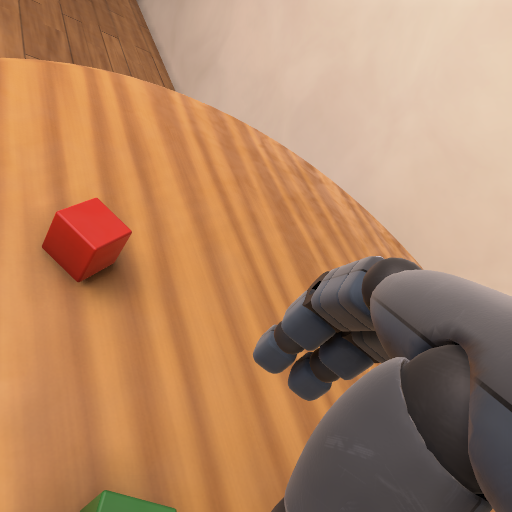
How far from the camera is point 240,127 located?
0.706 meters

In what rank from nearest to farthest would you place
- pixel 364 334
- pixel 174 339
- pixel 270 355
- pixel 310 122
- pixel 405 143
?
pixel 364 334
pixel 270 355
pixel 174 339
pixel 405 143
pixel 310 122

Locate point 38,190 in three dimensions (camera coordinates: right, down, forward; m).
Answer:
(-0.189, -0.057, 0.365)

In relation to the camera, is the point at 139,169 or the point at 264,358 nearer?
the point at 264,358

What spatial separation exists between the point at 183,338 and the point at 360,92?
3.584ft

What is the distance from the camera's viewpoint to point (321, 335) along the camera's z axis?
0.157 meters

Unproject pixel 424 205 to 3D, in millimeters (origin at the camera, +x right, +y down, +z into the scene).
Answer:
(417, -125, 1038)

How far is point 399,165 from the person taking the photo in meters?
1.102

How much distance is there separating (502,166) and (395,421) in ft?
3.323

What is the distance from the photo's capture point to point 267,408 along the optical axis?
35.5 centimetres

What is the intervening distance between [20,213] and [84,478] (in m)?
0.210

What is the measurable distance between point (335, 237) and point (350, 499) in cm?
58.9

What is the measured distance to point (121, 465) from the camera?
10.25 inches

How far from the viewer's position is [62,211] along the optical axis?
309 millimetres

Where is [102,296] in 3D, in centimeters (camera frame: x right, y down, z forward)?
(-12.2, 3.2, 33.2)

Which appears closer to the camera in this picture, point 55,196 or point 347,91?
point 55,196

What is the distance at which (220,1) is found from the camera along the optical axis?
186.6 cm

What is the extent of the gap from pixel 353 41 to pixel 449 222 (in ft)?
2.136

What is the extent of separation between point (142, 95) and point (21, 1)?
5.678 ft

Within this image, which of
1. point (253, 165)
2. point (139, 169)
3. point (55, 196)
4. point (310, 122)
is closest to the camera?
point (55, 196)

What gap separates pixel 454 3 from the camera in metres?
1.030

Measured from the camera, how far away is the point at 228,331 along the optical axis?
38.6 centimetres

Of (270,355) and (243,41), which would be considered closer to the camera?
(270,355)
